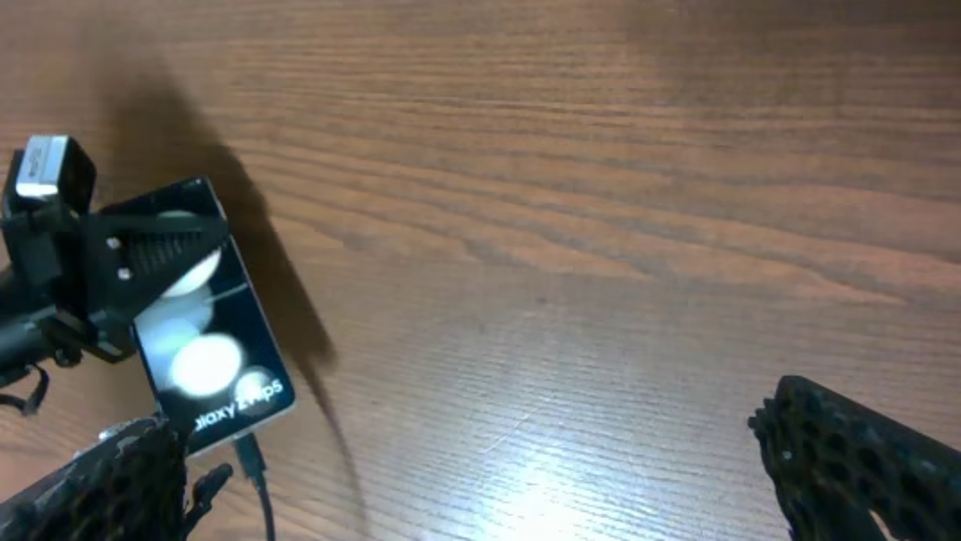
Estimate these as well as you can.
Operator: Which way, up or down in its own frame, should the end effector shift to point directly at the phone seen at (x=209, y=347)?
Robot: down
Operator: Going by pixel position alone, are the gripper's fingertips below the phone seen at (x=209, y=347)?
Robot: yes
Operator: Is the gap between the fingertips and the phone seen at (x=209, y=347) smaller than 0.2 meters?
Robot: no
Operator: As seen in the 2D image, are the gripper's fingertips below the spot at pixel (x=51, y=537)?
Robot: no
